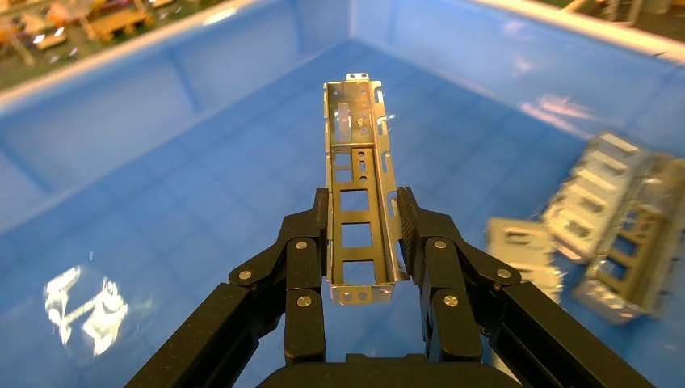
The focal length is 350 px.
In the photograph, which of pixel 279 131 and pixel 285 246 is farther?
pixel 279 131

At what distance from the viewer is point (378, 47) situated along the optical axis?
1.229 feet

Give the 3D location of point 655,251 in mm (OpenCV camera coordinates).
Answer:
(184, 31, 205)

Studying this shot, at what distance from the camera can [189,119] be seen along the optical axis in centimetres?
30.2

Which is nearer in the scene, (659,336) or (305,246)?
(305,246)

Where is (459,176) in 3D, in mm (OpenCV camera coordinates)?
(86, -16, 260)

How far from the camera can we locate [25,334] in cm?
19.9

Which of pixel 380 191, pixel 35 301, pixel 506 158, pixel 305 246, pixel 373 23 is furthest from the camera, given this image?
pixel 373 23

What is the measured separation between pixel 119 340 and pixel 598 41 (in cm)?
36.1

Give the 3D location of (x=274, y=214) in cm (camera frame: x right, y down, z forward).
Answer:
(-4.8, 1.1, 24.5)

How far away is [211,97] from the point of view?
308 mm

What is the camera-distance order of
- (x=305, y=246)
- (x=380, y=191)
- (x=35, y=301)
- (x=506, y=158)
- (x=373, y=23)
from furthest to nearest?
(x=373, y=23)
(x=506, y=158)
(x=35, y=301)
(x=380, y=191)
(x=305, y=246)

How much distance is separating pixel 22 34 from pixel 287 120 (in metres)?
2.07

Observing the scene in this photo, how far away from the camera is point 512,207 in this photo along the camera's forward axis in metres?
0.24

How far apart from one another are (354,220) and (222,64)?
0.709ft

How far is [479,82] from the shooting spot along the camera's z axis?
317mm

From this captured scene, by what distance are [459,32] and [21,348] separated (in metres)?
0.38

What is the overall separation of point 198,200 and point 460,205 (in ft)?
0.61

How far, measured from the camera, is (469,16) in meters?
0.29

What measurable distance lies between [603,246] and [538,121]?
0.13 m

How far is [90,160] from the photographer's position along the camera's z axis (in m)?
0.26

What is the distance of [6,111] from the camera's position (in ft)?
0.71

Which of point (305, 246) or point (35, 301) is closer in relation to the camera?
point (305, 246)
